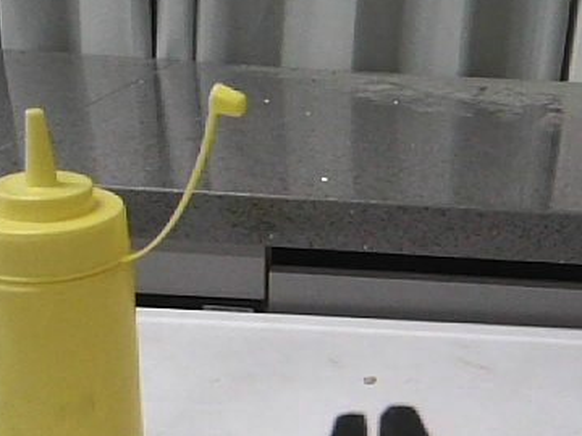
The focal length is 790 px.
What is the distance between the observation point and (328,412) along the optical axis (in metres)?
0.48

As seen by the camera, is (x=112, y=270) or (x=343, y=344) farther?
(x=343, y=344)

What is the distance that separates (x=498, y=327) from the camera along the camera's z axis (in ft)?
1.91

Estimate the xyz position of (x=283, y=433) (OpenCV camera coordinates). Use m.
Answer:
(-0.004, 0.125, 0.458)

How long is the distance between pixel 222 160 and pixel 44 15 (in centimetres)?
65.2

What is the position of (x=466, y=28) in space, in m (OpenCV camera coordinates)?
(0.245, -0.265, 1.108)

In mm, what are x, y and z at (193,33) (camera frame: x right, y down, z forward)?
(-136, -261, 1162)

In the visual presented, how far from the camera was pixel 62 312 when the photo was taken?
313mm

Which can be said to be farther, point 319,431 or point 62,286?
point 319,431

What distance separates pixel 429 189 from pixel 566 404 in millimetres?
190

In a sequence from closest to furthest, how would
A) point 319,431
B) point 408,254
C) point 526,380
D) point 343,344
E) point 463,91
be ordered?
point 319,431, point 526,380, point 343,344, point 408,254, point 463,91

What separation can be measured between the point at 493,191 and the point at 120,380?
1.155 feet

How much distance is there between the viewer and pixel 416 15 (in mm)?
1142

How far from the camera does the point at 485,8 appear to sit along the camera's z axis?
1.11 m

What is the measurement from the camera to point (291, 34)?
1.18 m

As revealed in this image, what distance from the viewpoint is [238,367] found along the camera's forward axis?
530mm

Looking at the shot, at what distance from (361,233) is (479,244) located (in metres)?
0.09

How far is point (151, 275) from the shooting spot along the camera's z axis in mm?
620

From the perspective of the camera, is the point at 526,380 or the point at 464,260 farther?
the point at 464,260

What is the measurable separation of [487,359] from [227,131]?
34.4 centimetres

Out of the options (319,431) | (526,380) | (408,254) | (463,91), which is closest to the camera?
(319,431)

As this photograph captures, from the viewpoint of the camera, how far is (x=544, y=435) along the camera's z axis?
17.82 inches

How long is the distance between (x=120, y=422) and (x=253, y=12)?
0.90 meters
